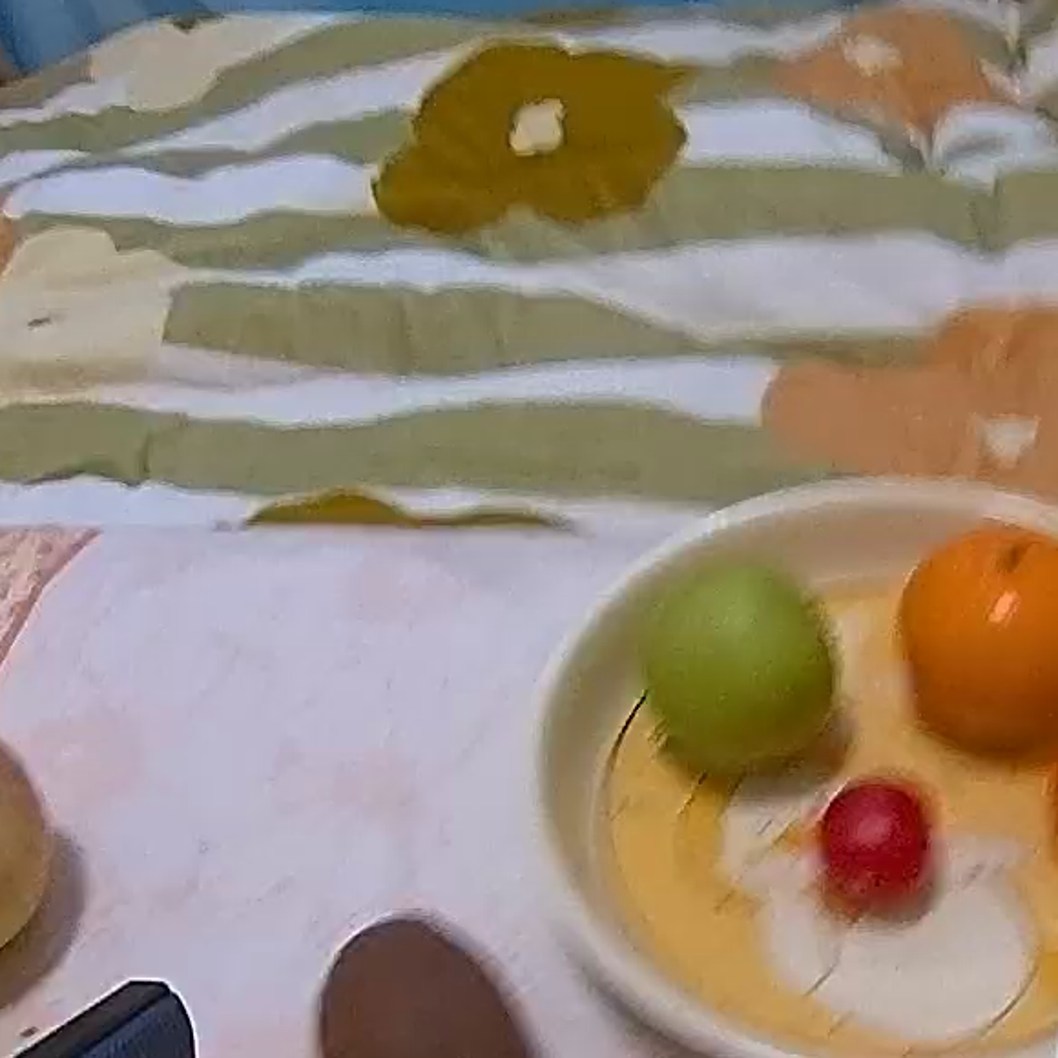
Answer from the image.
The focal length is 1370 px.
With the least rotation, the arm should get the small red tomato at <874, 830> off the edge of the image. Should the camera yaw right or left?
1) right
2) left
2
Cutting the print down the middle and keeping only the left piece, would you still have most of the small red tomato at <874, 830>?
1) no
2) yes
1
